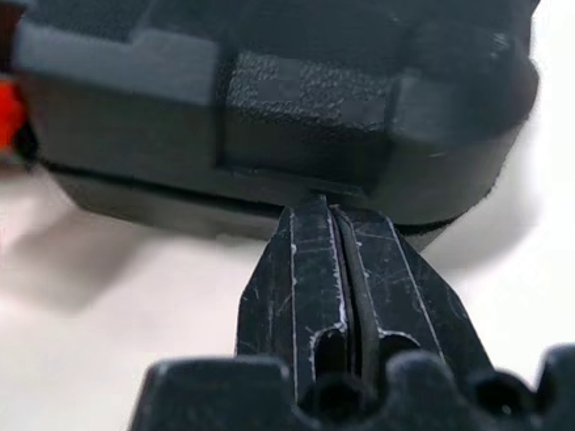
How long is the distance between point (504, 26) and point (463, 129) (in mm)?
26

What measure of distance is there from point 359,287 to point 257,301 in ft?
0.05

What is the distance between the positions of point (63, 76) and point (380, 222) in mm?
63

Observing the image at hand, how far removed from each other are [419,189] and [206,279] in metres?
0.06

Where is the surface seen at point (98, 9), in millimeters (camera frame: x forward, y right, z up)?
(92, -34, 37)

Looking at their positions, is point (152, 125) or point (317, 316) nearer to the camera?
point (317, 316)

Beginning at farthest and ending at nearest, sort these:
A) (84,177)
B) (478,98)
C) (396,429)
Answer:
(84,177) → (478,98) → (396,429)

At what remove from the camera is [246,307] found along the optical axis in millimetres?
80

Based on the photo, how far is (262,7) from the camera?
0.332 ft

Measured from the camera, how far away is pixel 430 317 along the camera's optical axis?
67 mm

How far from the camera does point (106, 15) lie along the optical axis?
0.301 feet

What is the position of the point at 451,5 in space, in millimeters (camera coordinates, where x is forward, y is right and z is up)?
(102, 33, 42)

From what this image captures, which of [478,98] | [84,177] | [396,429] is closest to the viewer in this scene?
[396,429]

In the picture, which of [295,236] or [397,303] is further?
[295,236]

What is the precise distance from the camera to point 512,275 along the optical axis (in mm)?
120

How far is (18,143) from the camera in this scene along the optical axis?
4.35 inches

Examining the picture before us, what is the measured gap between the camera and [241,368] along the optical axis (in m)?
0.06

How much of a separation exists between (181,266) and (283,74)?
64 millimetres

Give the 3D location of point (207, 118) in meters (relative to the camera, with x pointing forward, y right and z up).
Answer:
(0.093, -0.014, 0.017)

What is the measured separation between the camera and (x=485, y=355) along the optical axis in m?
0.06

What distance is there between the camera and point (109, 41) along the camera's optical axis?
3.53 inches

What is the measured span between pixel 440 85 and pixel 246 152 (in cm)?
3.8

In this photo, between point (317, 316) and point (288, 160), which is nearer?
point (317, 316)
